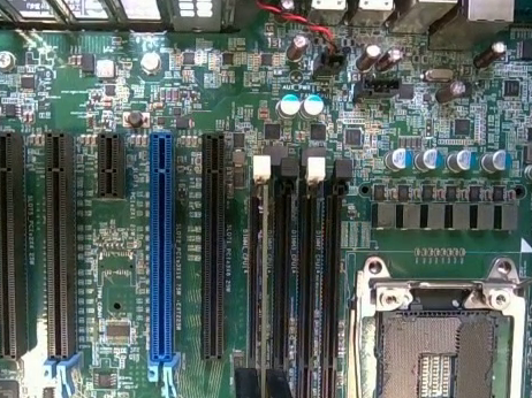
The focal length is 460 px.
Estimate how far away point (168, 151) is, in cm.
17.7
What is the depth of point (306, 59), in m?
0.184
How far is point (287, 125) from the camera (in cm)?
18.5
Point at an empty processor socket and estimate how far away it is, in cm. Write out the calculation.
Location: (434, 367)
Edges: (348, 350), (524, 354)
Size in pixels = sqrt((524 - 348)^2 + (354 - 350)^2) = 176 px
True size ≈ 7.7 cm
Depth = focal length * true size / size in pixels = 460 * 7.7 / 176 = 20.1 cm
